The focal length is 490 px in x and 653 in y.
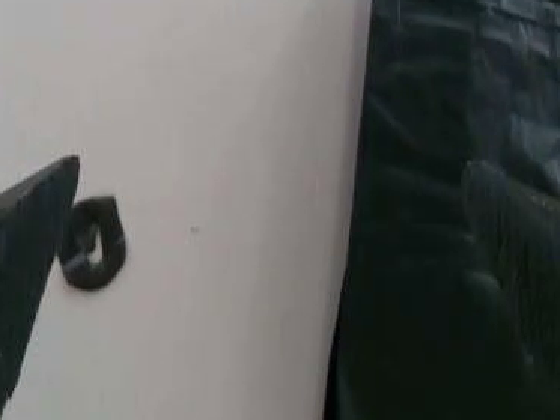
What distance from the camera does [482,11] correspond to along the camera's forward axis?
410 mm

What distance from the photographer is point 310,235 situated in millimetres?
528

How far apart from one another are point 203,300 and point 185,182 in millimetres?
99

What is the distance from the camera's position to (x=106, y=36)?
19.22 inches

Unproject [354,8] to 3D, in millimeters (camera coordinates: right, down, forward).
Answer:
(74, -154, 499)

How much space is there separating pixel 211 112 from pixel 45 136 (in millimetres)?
180

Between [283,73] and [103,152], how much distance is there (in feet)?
0.66

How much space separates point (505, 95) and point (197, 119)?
0.930 feet

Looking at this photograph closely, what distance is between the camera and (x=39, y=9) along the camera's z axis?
48.0 centimetres

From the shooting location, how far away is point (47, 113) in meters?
0.49

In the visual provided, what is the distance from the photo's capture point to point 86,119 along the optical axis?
0.50 meters

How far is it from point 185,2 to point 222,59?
58 mm

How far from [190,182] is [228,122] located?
0.06m

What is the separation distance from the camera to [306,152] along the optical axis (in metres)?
0.52

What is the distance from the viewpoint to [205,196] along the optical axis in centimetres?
51.7

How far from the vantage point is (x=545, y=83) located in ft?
1.37

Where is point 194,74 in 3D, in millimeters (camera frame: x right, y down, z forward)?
(-90, -106, 499)

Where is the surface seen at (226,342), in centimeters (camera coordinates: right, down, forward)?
(-6.1, 10.9, 54.2)
